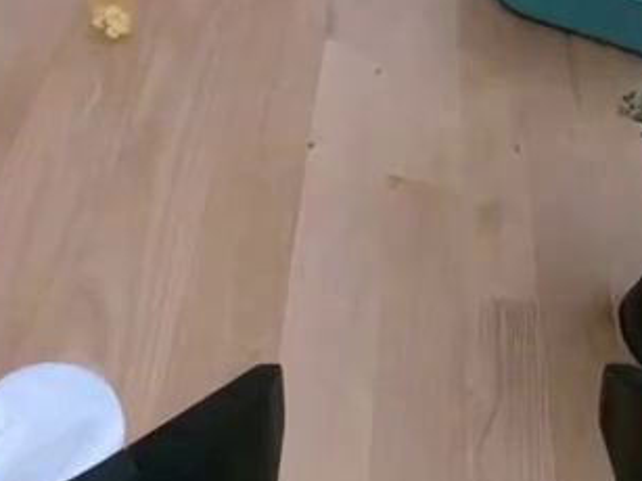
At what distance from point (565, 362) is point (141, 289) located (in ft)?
0.716

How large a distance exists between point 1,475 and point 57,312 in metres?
0.107

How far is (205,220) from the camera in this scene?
0.340 m

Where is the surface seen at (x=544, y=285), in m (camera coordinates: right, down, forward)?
(0.127, 0.026, 0.374)

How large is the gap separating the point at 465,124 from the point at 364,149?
0.255 ft

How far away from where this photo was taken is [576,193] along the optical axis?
42.0cm

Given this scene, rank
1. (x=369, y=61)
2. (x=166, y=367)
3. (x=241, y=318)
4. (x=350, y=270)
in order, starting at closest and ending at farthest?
1. (x=166, y=367)
2. (x=241, y=318)
3. (x=350, y=270)
4. (x=369, y=61)

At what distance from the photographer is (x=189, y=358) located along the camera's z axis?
30.0 cm

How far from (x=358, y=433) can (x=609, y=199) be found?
0.240 m

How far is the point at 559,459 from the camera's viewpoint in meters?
0.317

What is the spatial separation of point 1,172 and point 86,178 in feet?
0.121

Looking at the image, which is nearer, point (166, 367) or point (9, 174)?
point (166, 367)

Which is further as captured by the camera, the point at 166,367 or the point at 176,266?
the point at 176,266

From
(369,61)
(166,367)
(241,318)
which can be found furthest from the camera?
(369,61)

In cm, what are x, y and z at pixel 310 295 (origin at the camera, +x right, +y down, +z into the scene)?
(-0.5, 2.7, 33.2)

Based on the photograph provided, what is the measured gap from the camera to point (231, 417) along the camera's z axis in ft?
0.273

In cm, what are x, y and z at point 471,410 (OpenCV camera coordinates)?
(7.3, 8.3, 32.0)

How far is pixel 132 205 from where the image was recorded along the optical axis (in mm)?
334

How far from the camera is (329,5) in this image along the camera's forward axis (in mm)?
455

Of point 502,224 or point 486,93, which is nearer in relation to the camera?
point 502,224

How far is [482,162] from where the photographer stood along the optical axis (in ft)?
1.356

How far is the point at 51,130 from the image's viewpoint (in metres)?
0.346

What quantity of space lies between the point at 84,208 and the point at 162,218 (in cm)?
3.5
